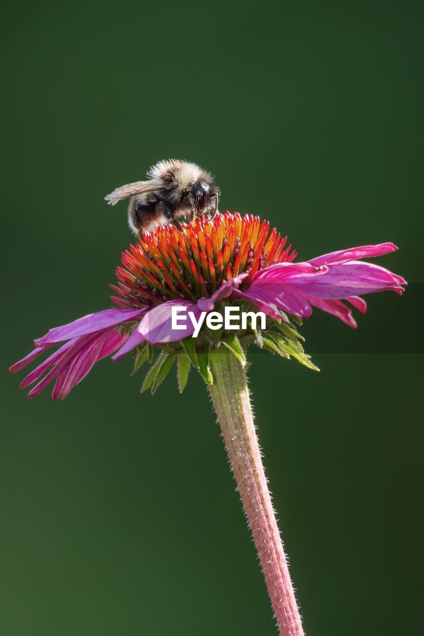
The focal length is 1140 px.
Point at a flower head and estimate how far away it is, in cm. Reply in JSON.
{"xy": [207, 288], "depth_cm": 19.6}
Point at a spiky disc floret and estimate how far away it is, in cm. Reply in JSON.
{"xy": [197, 259], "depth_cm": 19.7}
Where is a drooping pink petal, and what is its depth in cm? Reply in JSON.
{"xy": [349, 281], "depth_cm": 17.7}
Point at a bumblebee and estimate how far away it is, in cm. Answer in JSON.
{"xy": [168, 196], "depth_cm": 22.1}
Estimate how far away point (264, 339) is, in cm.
18.5
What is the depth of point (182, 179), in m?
0.222
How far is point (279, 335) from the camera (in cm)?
18.8
